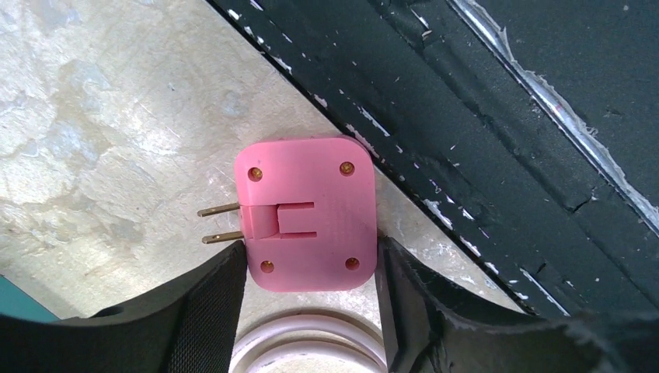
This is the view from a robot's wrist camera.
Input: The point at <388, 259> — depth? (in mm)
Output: Around 119 millimeters.
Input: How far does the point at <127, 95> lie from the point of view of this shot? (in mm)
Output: Roughly 141 millimeters.
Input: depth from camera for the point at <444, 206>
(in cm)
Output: Close to 14.4 centimeters.
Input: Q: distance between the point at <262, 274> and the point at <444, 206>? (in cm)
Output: Around 8.2 centimeters, point to point.
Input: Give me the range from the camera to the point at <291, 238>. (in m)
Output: Its depth is about 0.133 meters.
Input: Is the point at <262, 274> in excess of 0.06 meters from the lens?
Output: Yes
